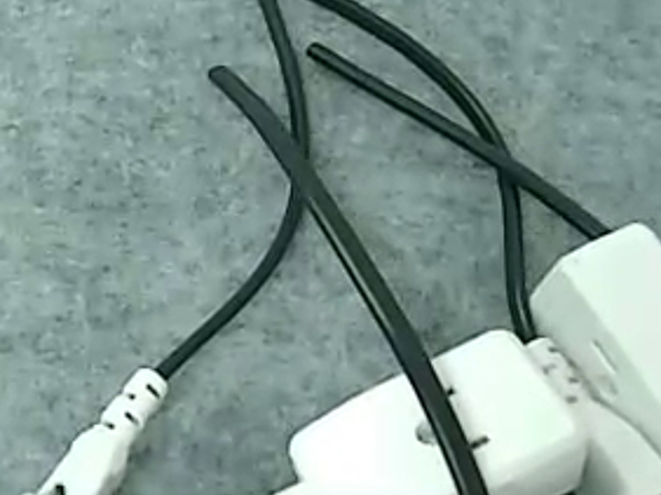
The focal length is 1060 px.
> Is it the case that the spot at pixel <186, 19> is closer to the camera than the spot at pixel <446, 432>? Return a boolean.
False
> Camera distance of the spot at pixel <326, 209>, in millimeters? Leave out the unit.
210
> Quick one: depth of the spot at pixel <162, 71>, in millimeters? Leave out the unit.
226
> Distance of the spot at pixel <556, 411> from the lens, in millimeters? Leave out the unit.
181
> Measure the spot at pixel <587, 249> to the spot at pixel <326, 209>, straight line. Measure in millimeters. Leave out the unit.
48
> Tell me how far it is between the spot at pixel <162, 71> and the spot at pixel <186, 19>. Measure in millimeters. Leave out the unit.
13
